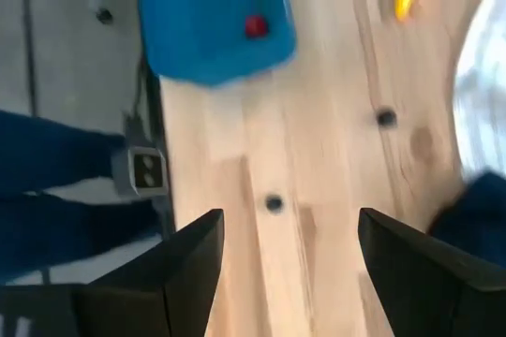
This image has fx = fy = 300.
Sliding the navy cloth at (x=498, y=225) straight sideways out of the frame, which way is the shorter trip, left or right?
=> right
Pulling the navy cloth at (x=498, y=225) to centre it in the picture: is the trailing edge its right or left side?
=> right
